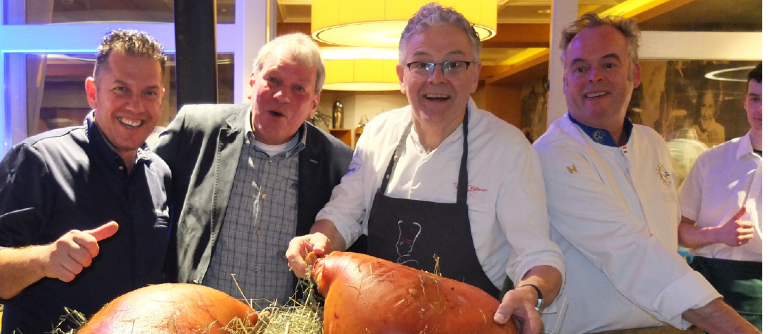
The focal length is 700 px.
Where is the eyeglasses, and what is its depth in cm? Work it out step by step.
Pixel: (445, 67)
Endpoints: (408, 67), (468, 67)
Apparent span = 468 − 408 = 60 px
True span ≈ 14.0 cm
Distance = focal length × true span ÷ apparent span = 700 × 14.0 ÷ 60 = 163.3 cm
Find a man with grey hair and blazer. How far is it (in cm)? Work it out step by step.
Pixel: (251, 175)
Endpoints: (214, 287), (300, 33)
Apparent span = √((300 − 214)² + (287 − 33)²) = 268 px
True span ≈ 76.5 cm
Distance = focal length × true span ÷ apparent span = 700 × 76.5 ÷ 268 = 199.8 cm
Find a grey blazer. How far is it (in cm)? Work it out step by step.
Pixel: (215, 172)
Endpoints: (171, 202), (338, 140)
Apparent span = √((338 − 171)² + (202 − 140)²) = 178 px
True span ≈ 50.9 cm
Distance = focal length × true span ÷ apparent span = 700 × 50.9 ÷ 178 = 200.2 cm
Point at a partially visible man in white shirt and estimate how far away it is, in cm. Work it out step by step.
Pixel: (730, 211)
Endpoints: (726, 300), (760, 62)
Apparent span = √((760 − 726)² + (300 − 62)²) = 240 px
True span ≈ 79.3 cm
Distance = focal length × true span ÷ apparent span = 700 × 79.3 ÷ 240 = 231.3 cm
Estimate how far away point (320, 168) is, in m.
2.050
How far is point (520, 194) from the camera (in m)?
1.561
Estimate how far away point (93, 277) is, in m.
1.656
